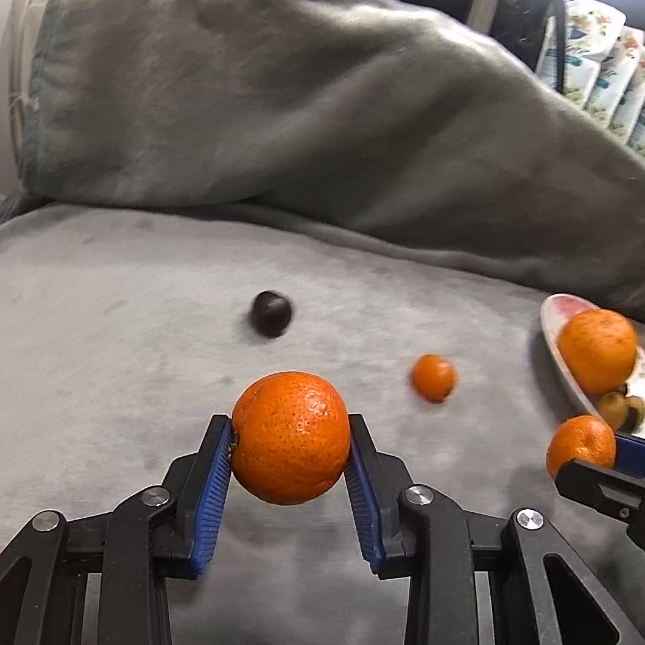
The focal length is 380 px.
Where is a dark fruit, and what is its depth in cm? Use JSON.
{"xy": [269, 310], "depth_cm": 20.6}
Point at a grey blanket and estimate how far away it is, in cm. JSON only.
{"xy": [320, 106], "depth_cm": 22.5}
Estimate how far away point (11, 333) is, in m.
0.17
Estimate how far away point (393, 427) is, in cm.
18.5
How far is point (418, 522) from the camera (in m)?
0.07
